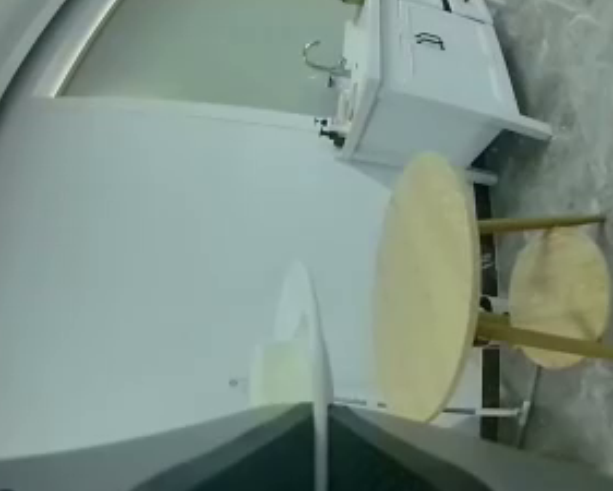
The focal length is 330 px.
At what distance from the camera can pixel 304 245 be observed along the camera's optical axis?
4.517 ft

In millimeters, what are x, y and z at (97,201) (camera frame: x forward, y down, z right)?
(1376, -196, -951)

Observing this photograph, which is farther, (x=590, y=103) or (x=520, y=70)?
(x=520, y=70)

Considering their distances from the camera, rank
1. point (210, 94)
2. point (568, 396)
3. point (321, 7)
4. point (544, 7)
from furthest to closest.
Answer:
point (321, 7)
point (210, 94)
point (544, 7)
point (568, 396)

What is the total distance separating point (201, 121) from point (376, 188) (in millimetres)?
897

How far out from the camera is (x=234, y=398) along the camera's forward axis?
118.8cm

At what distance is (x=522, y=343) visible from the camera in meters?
0.598

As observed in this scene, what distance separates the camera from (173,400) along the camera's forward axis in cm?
117.0

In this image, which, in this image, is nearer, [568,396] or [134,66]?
[568,396]

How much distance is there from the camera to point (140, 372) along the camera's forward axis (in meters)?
1.190

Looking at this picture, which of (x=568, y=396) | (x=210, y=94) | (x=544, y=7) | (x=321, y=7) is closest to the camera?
(x=568, y=396)

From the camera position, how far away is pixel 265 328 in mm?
1273

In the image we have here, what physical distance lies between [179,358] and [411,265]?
97.5 cm

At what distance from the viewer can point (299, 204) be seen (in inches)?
56.25

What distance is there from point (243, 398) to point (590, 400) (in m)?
1.223

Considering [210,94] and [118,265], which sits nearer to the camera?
[118,265]

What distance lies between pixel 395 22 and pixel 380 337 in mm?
1234

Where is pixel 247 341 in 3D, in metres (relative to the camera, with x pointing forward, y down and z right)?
(1.253, 0.372, -0.231)

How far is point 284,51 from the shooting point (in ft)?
6.079

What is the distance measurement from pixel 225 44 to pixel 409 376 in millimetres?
2064

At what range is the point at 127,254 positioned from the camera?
131.9cm

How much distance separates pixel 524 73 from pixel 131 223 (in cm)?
191.8

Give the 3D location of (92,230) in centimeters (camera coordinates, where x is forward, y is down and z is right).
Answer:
(133.8, -6.7, -94.3)
